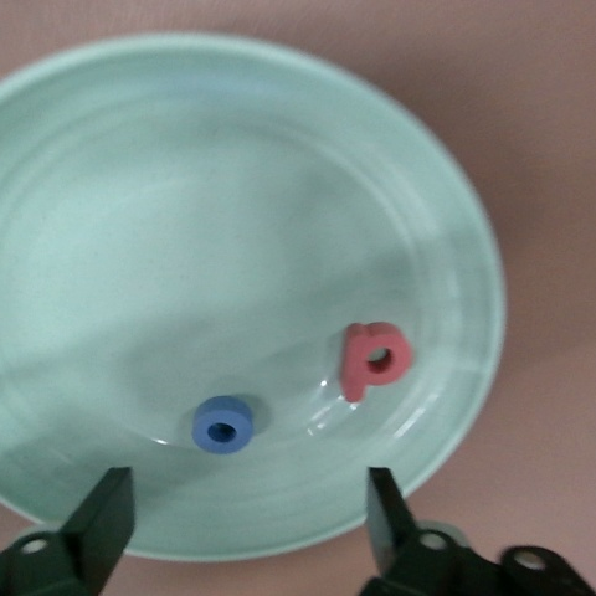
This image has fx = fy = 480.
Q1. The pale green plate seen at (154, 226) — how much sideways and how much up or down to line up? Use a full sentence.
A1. The gripper is lined up with the pale green plate once it moves 31 mm to the left and 88 mm up.

